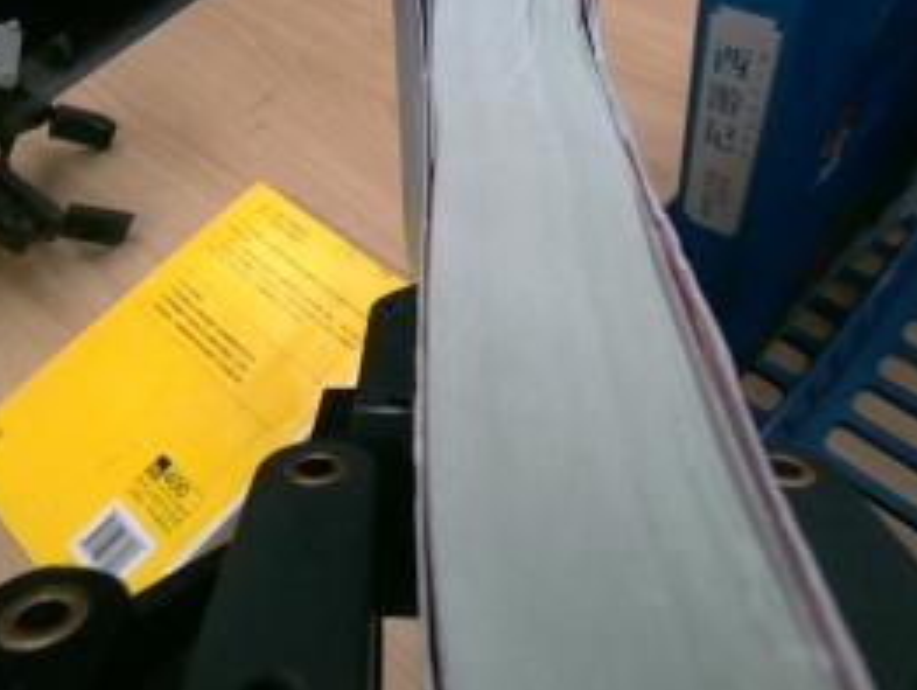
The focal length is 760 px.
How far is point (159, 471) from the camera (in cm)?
36.3
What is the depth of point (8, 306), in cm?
46.6
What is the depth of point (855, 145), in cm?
27.4
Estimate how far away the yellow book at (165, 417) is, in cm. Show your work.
Physical size ≈ 21.6 cm
Opposite edges: (22, 541), (359, 251)
Size in pixels = √((359 − 22)² + (541 − 251)²) = 445 px
Distance from the camera = focal length × physical size / size in pixels = 760 × 21.6 / 445 = 36.9 cm
